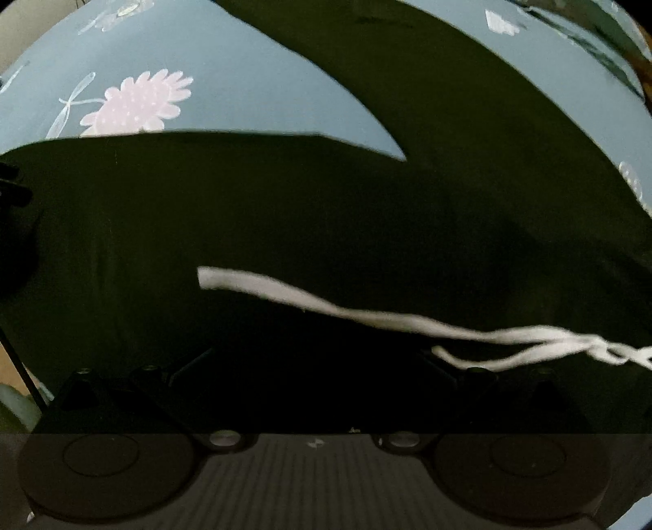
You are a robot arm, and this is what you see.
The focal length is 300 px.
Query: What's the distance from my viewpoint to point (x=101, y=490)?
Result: 3.3 cm
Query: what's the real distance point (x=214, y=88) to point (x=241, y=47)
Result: 8.2 cm
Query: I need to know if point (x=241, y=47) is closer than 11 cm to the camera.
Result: no
